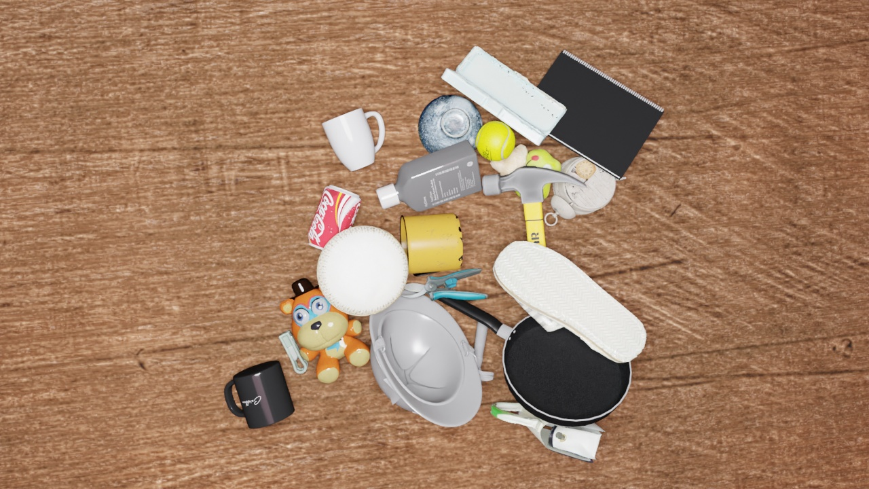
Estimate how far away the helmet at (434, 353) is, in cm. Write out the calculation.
Edges: (427, 295), (427, 420)
Real size ≈ 20.3 cm
Apparent size = 420 − 295 = 125 px
Focal length ≈ 620 px
Depth = focal length × real size ÷ apparent size = 620 × 20.3 ÷ 125 = 100.7 cm
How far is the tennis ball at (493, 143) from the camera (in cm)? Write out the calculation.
Edges: (475, 141), (515, 141)
Real size ≈ 6.7 cm
Apparent size = 515 − 475 = 40 px
Depth = focal length × real size ÷ apparent size = 620 × 6.7 ÷ 40 = 103.8 cm
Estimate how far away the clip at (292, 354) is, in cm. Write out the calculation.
Edges: (284, 331), (304, 373)
Real size ≈ 7.8 cm
Apparent size = √((304 − 284)² + (373 − 331)²) = 47 px
Depth = focal length × real size ÷ apparent size = 620 × 7.8 ÷ 47 = 102.9 cm
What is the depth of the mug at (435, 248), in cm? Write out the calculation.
Edges: (401, 244), (463, 244)
Real size ≈ 10.5 cm
Apparent size = 463 − 401 = 62 px
Depth = focal length × real size ÷ apparent size = 620 × 10.5 ÷ 62 = 105.0 cm
